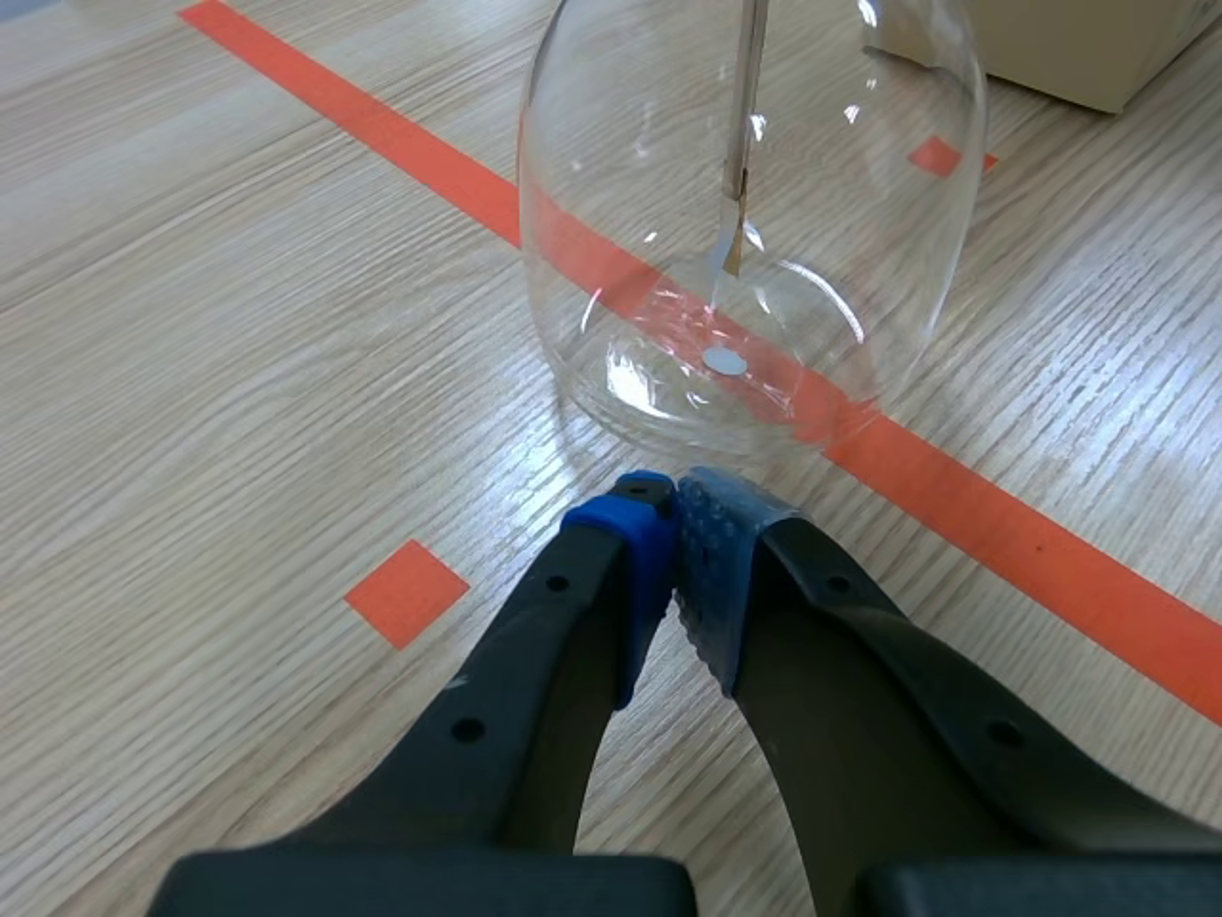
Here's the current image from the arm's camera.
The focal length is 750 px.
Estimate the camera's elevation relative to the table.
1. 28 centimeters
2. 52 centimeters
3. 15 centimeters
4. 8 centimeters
3. 15 centimeters
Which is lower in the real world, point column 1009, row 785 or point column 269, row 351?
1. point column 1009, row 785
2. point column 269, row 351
2. point column 269, row 351
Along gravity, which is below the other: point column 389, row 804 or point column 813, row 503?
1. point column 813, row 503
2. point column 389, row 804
1. point column 813, row 503
